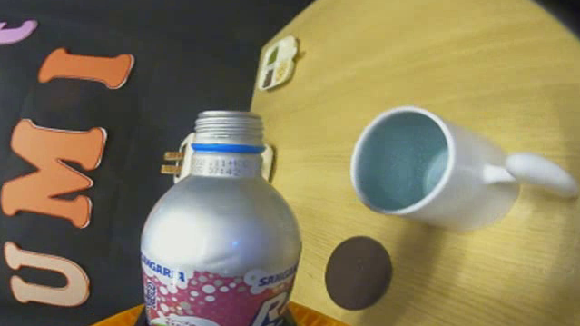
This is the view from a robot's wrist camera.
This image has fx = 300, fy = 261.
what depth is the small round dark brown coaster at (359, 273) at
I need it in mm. 287 mm
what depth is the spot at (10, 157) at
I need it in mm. 541 mm
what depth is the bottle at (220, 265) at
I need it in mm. 87 mm
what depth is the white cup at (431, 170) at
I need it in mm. 207 mm
